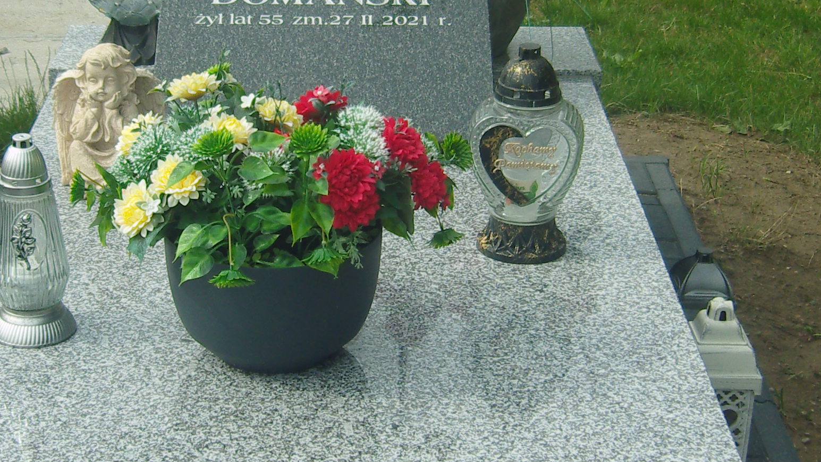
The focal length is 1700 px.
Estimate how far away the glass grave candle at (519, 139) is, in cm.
261.0
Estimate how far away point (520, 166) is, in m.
2.541
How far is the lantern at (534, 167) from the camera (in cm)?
261.0
